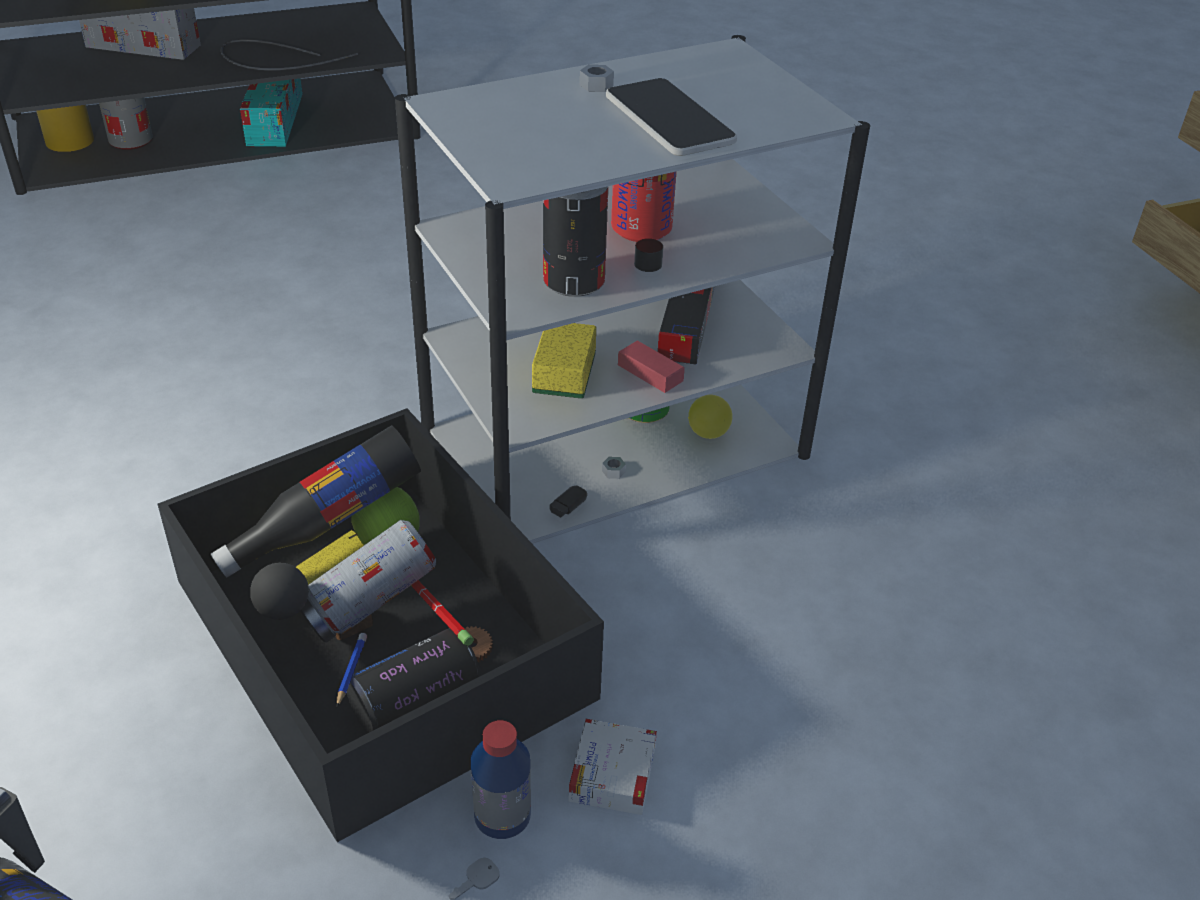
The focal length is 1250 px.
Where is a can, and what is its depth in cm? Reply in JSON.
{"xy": [575, 242], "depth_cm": 127.4}
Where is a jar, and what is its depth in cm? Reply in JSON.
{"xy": [367, 580], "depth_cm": 127.7}
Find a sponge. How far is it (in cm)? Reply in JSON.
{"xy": [564, 360], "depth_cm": 142.0}
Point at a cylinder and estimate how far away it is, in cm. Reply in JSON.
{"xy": [648, 255], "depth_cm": 134.9}
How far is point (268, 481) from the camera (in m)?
1.396
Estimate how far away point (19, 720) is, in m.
1.261
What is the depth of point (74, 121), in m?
2.134
